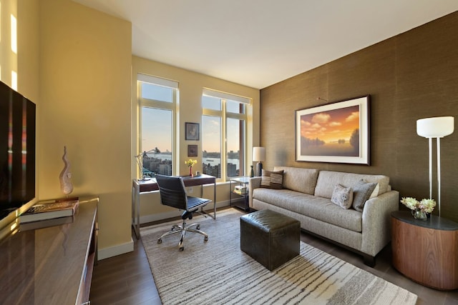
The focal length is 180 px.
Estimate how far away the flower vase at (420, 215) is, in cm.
191.4
